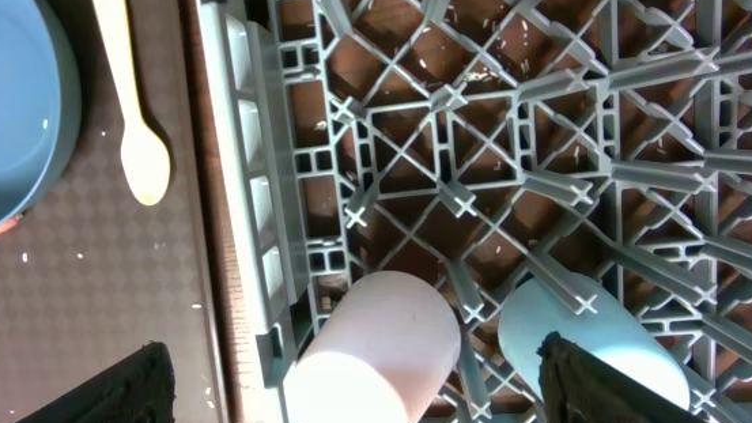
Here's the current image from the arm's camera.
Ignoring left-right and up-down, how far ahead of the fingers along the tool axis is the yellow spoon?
The yellow spoon: 22.5 centimeters.

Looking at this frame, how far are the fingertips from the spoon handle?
30.2 centimeters away.

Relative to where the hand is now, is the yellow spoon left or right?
Easy: left.

